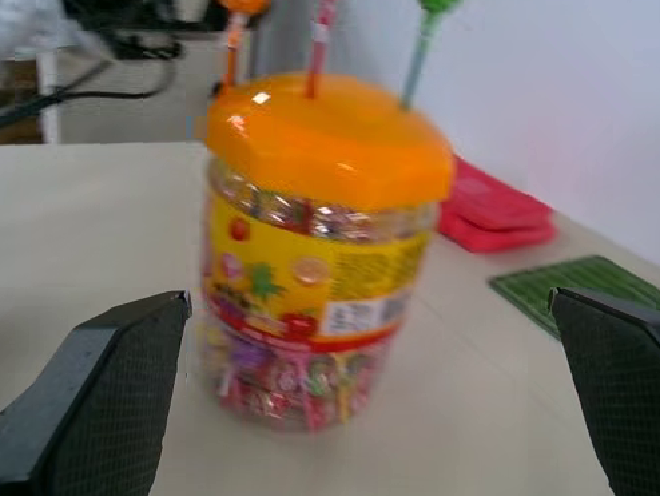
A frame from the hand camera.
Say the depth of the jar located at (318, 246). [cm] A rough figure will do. That's 28cm.
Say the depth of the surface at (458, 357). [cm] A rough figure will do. That's 43cm.
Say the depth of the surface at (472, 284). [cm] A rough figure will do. That's 55cm.
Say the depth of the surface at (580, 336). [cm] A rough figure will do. That's 9cm.
